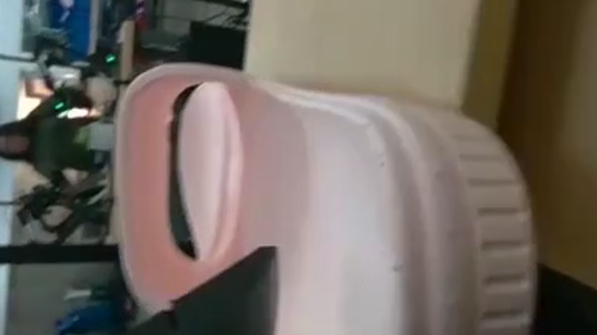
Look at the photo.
From the camera, how far is pixel (576, 300)?
about 73 mm
Quick one: depth of pixel (114, 111)?
about 2835 mm
From this vantage point, how far off is pixel (243, 269)?
about 92 mm
Is it more than 2000 mm from the camera to pixel (110, 88)?
yes
Say the depth of pixel (354, 69).
about 179 mm
What's the depth of pixel (360, 56) in this frame?
about 176 mm
Report the point-to-point distance between pixel (266, 331) and pixel (354, 69).
about 111 mm
How far from the camera would you say pixel (266, 331) is?
about 93 mm
